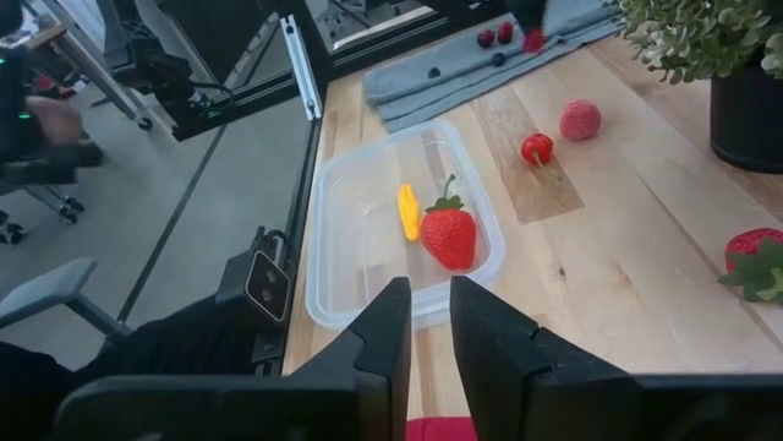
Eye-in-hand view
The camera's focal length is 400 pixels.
Q: Considering the tupperware and the strawberry at (753, 263), which is farther from the gripper's fingertip position?
A: The tupperware.
Q: Should the gripper move right or left so that it ends up farther from the red berry?
A: Left.
Q: Judging by the image, which way, down or up, should the strawberry at (753, 263) go to reach the red berry?
A: Up.
Q: If the red berry were pushed to the strawberry at (753, 263), would it move closer to the viewer or farther from the viewer?
A: Closer.
